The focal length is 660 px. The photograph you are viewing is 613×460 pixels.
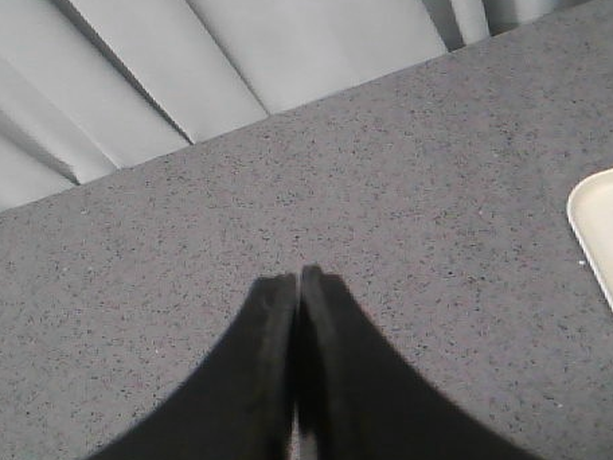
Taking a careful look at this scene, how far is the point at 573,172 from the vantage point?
1.694ft

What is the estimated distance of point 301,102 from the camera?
667mm

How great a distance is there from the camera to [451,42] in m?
0.64

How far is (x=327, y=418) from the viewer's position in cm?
7.9

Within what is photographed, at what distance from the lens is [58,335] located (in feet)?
2.01

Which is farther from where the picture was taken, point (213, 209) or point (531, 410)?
point (213, 209)

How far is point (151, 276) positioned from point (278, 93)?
0.22 metres

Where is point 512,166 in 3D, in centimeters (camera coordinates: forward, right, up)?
(53.9, 16.8, 5.2)

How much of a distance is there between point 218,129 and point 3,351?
29.1cm

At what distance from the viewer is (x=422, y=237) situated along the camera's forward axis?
0.53 m

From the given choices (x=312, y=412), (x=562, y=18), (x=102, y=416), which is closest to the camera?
(x=312, y=412)

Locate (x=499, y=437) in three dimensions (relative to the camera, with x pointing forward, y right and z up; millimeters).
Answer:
(69, 19, -20)

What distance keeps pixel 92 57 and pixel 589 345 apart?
18.08 inches

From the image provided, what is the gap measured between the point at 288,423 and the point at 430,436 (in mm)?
28

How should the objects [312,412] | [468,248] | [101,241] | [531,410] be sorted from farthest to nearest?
[101,241], [468,248], [531,410], [312,412]

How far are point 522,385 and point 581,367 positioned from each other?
0.127 ft

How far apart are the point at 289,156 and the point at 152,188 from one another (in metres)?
0.15

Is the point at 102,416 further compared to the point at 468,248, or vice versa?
the point at 102,416

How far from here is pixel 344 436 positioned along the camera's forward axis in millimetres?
70

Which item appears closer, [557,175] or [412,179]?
[557,175]

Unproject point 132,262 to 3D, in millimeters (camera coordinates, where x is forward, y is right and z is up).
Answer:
(628, -165, -31)

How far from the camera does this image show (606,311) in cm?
45.4

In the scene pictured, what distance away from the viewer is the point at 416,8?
23.29 inches
